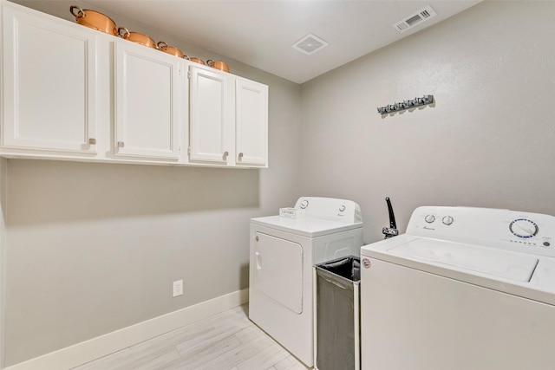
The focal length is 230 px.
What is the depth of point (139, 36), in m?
1.557
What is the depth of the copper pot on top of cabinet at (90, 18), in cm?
139.1
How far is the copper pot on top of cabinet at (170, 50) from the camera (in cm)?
172.1
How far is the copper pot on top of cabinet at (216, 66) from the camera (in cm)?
194.5
